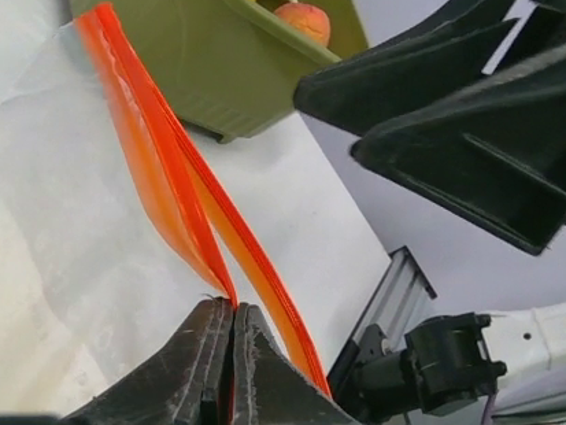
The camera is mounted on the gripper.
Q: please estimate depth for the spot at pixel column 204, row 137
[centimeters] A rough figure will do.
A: 63 centimeters
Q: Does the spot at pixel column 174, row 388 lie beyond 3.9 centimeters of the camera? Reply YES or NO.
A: YES
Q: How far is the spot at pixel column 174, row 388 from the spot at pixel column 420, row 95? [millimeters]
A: 215 millimeters
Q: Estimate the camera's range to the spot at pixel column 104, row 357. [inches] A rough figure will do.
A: 14 inches
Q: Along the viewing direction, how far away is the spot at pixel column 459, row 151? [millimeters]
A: 214 millimeters
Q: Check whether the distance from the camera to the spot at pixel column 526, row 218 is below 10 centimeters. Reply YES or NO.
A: NO
